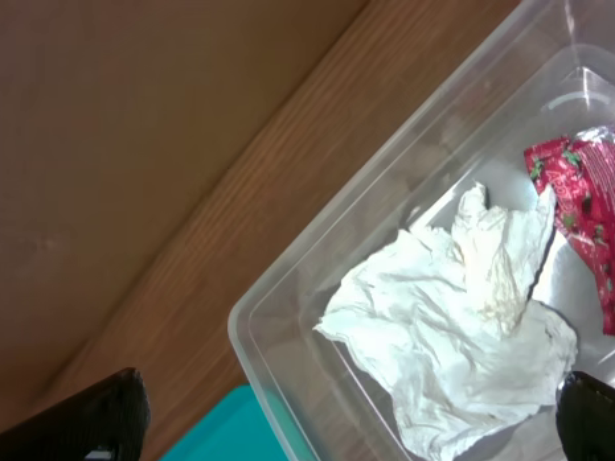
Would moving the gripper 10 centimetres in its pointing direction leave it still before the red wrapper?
Yes.
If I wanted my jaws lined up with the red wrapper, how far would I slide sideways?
15.3 centimetres right.
